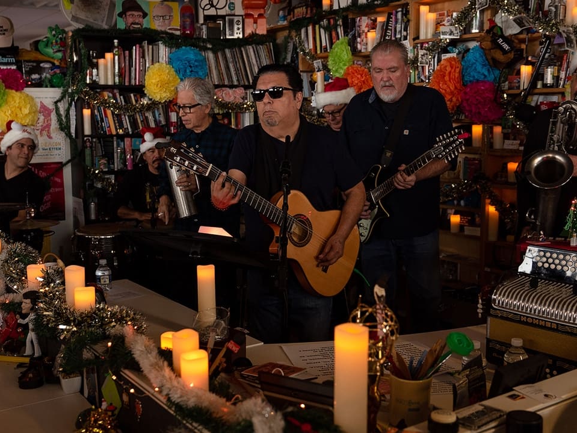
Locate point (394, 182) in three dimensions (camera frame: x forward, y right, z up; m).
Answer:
(3.57, 0.56, 0.18)

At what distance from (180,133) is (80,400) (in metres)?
2.42

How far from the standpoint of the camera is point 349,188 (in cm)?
301

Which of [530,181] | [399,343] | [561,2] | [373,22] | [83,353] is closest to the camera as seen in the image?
[83,353]

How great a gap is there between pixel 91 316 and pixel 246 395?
57 cm

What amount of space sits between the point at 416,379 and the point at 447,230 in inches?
181

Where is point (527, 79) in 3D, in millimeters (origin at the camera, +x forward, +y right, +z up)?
(5044, 1800, 1029)

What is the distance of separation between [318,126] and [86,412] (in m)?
1.73

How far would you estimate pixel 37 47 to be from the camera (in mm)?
7194

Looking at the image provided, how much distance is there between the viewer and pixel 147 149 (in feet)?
17.3

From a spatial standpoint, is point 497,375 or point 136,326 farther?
point 136,326

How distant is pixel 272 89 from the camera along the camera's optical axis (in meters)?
2.80

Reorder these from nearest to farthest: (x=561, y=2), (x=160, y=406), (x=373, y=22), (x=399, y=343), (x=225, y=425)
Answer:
(x=225, y=425)
(x=160, y=406)
(x=399, y=343)
(x=561, y=2)
(x=373, y=22)

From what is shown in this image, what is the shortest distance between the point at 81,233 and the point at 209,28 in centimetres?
301

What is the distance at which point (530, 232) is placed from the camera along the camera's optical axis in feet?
9.67

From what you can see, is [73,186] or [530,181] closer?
[530,181]

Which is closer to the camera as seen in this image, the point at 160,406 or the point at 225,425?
the point at 225,425

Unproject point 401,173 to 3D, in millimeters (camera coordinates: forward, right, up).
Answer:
(3526, 593, 225)

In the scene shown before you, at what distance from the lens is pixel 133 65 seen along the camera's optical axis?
22.2 feet

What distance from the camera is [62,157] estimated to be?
644cm

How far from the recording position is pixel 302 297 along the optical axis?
2971 mm

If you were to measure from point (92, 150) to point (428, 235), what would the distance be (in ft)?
13.2

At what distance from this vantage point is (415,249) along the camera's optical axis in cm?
360
